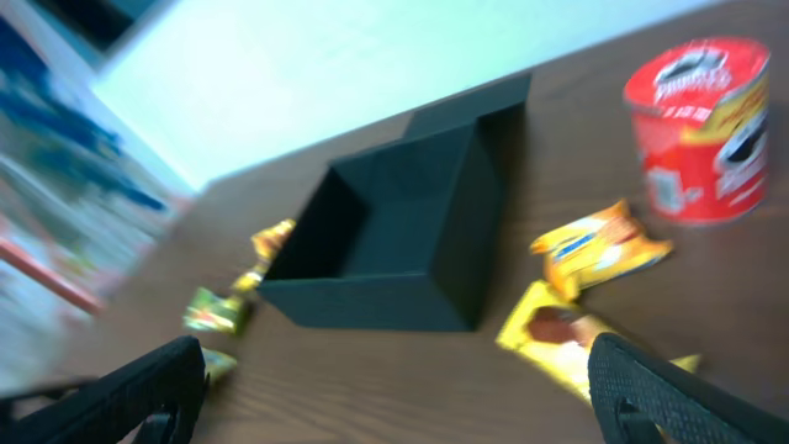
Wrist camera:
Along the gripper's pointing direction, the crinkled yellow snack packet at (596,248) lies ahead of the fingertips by 175 mm.
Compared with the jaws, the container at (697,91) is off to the right.
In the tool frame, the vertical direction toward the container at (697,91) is up.
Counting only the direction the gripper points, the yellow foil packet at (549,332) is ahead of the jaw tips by 135 mm.
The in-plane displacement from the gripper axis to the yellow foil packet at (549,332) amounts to 102 mm to the right and 103 mm down.
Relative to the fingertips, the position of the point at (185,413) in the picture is lower.
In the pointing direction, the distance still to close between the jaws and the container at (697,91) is 168 mm.
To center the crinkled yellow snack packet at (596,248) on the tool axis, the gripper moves 142 mm to the right and 63 mm down.
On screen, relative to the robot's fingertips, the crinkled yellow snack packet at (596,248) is higher.
